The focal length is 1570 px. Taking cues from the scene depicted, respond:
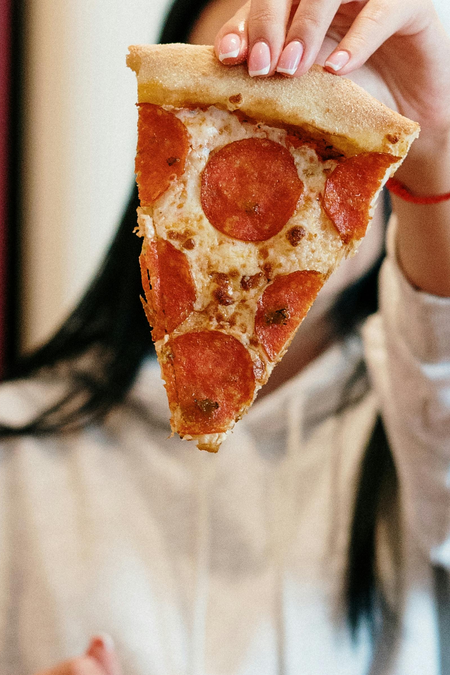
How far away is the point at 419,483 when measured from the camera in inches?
51.0

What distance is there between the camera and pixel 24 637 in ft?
4.79

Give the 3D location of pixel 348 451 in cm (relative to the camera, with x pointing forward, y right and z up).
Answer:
(144, 11, -10)

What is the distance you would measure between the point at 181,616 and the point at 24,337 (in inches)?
28.0

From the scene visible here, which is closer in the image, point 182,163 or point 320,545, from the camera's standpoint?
point 182,163

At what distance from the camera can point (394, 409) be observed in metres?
1.28

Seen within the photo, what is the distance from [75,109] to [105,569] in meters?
0.66

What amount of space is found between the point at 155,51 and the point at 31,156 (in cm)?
125

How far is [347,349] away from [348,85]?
0.68 m

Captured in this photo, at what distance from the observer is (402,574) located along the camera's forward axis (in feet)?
4.50

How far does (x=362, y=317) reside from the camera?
4.83ft

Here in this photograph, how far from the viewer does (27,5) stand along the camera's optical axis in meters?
2.04

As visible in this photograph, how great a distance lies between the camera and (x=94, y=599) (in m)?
1.42

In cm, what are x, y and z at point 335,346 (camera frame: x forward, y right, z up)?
(147, 10, -1)

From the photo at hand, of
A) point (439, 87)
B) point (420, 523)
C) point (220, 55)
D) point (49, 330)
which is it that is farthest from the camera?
point (49, 330)

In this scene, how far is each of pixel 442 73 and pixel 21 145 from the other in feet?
3.94

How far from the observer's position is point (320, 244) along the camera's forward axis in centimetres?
80

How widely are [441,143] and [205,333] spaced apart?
10.7 inches

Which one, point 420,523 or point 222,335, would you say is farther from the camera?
point 420,523

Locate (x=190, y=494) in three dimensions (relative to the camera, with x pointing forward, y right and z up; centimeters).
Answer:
(147, -3, -15)

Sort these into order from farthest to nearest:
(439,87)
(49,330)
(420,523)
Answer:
(49,330), (420,523), (439,87)

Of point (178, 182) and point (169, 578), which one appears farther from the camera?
point (169, 578)

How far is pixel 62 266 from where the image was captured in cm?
188
